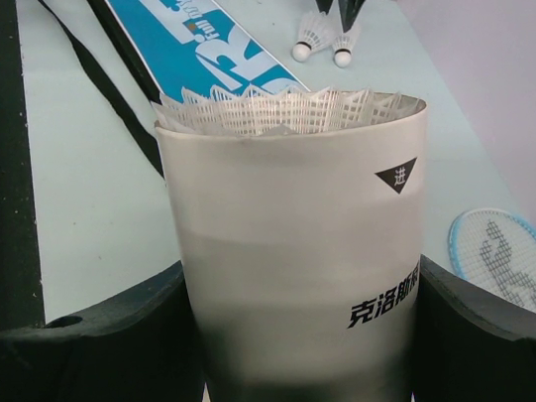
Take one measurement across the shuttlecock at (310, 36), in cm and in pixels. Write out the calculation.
Physical size ≈ 5.8 cm
Opposite edges: (298, 33), (331, 43)
Size in the image = sqrt((331 - 298)^2 + (43 - 33)^2) = 34 px
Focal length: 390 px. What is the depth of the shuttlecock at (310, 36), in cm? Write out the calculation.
Distance from the camera = focal length * physical size / size in the image = 390 * 5.8 / 34 = 66.5 cm
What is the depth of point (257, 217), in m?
0.072
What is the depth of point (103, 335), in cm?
6.4
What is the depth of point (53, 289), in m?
0.310
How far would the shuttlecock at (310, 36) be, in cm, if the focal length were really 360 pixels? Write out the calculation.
Distance from the camera = focal length * physical size / size in the image = 360 * 5.8 / 34 = 61.4 cm
